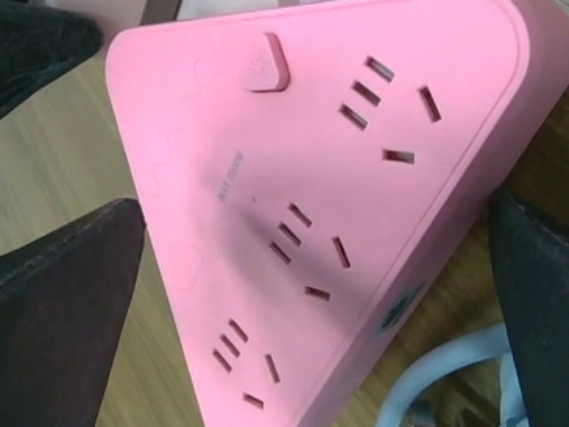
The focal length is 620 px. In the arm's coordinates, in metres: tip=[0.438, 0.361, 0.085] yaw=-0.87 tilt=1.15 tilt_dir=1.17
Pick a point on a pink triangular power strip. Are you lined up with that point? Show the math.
Pink triangular power strip: at (320, 148)
Going straight down, the gripper lands at: (313, 208)
Gap right in the image ≈ 0.007 m
Gap up in the image ≈ 0.014 m
Image right, in the arm's axes = (cos(yaw), sin(yaw)) = (cos(-0.87), sin(-0.87)) = (0.645, -0.764)
Image up, in the arm's axes = (-sin(yaw), cos(yaw)) = (0.764, 0.645)
Move = gap right × image right + gap up × image up = 0.007 × (0.645, -0.764) + 0.014 × (0.764, 0.645) = (0.015, 0.004) m
Goal = tip + move = (0.438, 0.361) + (0.015, 0.004) = (0.453, 0.365) m
Length of the move = √(0.015² + 0.004²) = 0.016 m
Lined up (within 0.02 m)? 0.016 < 0.02, so yes
